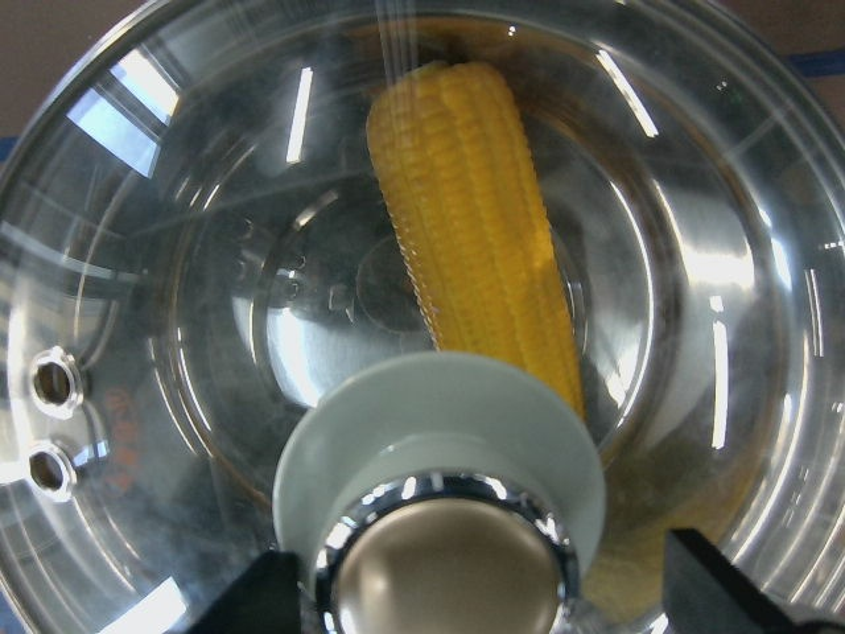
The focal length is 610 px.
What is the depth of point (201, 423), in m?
0.23
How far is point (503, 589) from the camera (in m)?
0.10
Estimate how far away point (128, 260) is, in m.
0.18
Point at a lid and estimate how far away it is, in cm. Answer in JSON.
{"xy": [203, 274], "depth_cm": 22.2}
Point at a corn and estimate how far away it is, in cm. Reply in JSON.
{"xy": [450, 152], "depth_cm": 17.7}
